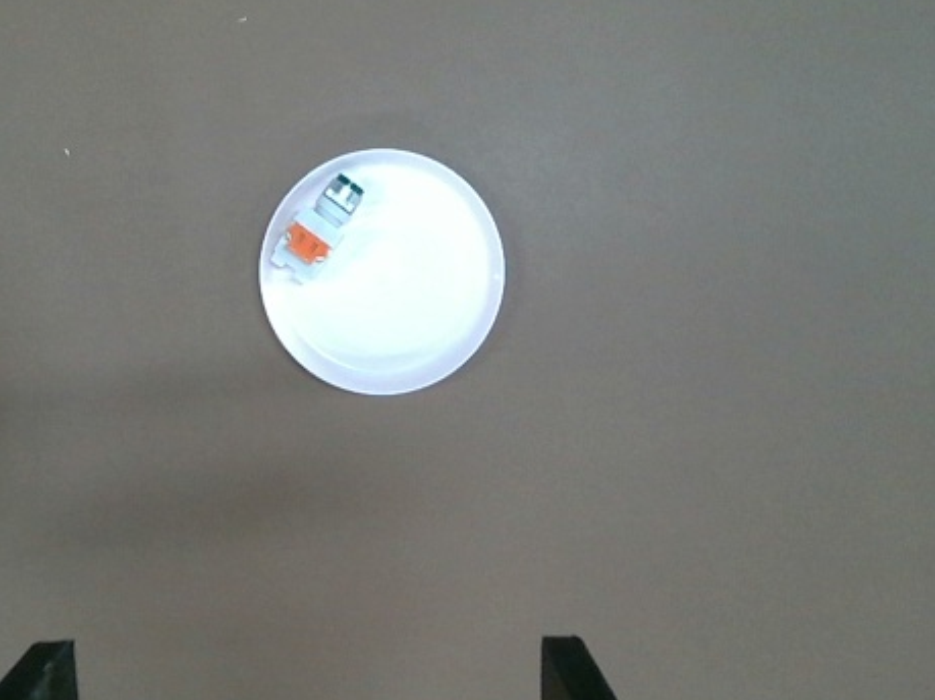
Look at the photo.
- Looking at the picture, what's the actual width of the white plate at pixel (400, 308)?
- 18.4 centimeters
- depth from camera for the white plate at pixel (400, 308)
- 61.0 centimeters
